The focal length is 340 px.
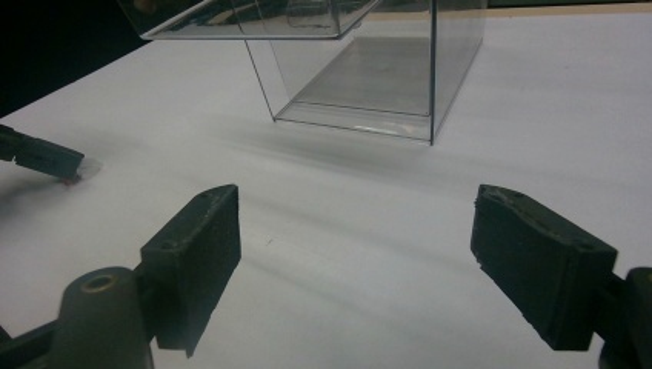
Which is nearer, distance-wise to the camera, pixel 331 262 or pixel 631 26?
pixel 331 262

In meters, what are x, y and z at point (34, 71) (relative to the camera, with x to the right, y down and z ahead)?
(-0.531, -0.206, 0.606)

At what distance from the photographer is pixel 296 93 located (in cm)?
33.1

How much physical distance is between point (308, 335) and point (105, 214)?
0.205m

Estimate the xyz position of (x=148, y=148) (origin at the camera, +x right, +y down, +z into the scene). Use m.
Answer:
(-0.178, -0.036, 0.334)

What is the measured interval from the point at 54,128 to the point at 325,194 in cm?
39.8

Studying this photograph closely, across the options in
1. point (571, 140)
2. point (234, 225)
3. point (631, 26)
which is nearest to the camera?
point (234, 225)

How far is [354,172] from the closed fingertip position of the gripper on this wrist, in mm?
136

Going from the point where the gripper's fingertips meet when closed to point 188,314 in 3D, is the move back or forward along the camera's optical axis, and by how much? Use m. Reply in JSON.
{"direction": "back", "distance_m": 0.047}

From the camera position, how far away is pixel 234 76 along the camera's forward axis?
1.407 feet

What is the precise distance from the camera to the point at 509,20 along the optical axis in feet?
1.284

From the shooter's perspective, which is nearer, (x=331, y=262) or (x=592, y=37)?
(x=331, y=262)

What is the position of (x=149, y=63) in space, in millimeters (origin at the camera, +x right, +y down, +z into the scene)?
(-284, -195, 538)

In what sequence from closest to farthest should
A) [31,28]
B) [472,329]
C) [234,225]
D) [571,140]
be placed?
[234,225] → [472,329] → [571,140] → [31,28]

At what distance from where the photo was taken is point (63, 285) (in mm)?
221

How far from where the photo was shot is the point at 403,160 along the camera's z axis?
24.7cm

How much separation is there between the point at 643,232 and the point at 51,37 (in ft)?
2.812

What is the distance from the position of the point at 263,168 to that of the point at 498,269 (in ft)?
0.695

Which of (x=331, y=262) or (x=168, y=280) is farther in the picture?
(x=331, y=262)

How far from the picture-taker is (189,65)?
1.628 feet

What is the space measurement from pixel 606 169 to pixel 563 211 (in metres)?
0.048

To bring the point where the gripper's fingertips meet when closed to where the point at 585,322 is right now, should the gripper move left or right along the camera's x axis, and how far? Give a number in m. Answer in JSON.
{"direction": "right", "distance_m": 0.044}

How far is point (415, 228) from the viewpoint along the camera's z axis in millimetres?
200

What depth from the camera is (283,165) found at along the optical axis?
0.271 metres

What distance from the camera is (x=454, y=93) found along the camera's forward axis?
0.285m

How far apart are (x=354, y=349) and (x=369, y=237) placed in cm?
6.6

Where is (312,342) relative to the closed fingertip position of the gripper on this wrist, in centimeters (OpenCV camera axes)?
(-1.5, 7.0, 5.0)
